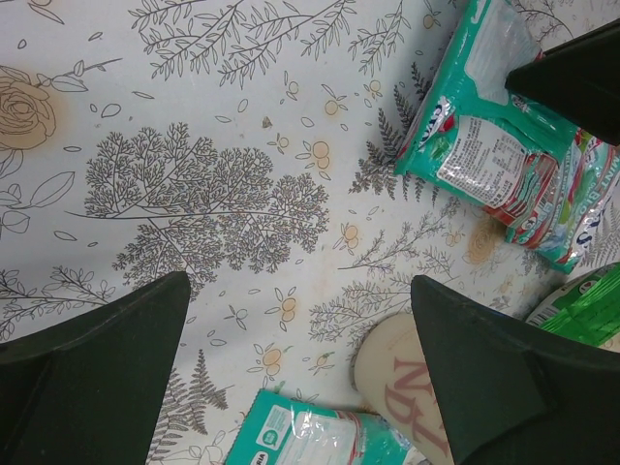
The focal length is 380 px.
Q1. What depth would a depth sensor at the camera report for the teal-and-white candy bag @ 285,431?
A) 52 cm B) 25 cm C) 36 cm D) 75 cm
A1. B

Q2. Work out how far left or right the teal-and-white candy bag @ 285,431 is from the claw. Give it in cm. Round it.
A2. 1 cm to the left

